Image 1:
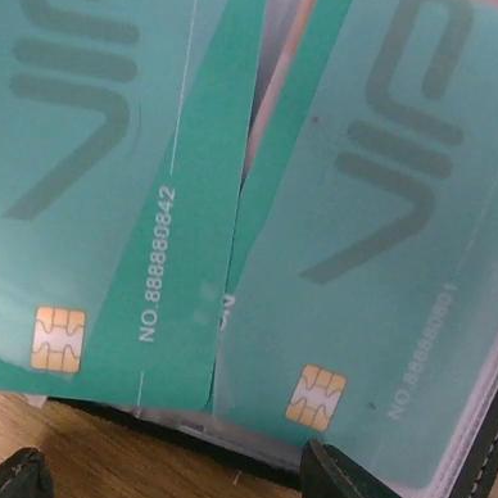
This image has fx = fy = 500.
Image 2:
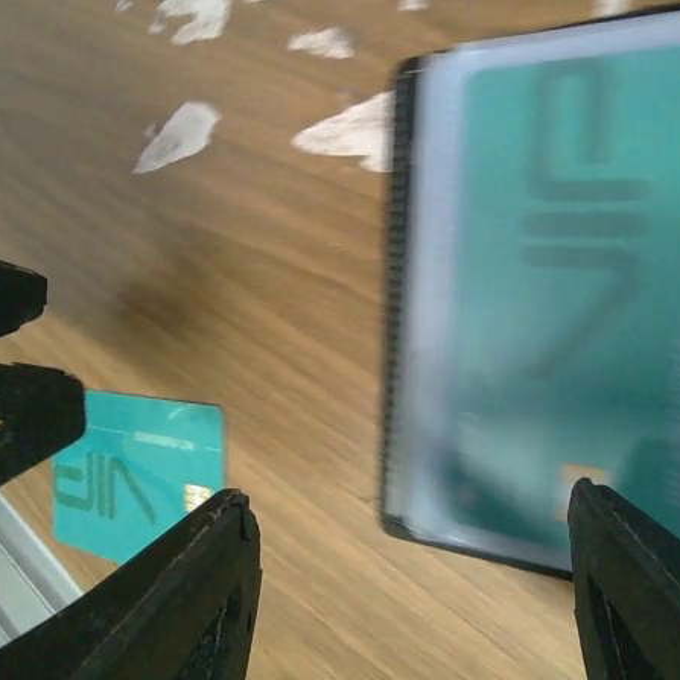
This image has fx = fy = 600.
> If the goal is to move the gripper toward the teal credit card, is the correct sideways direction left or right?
right
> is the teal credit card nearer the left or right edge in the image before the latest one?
left
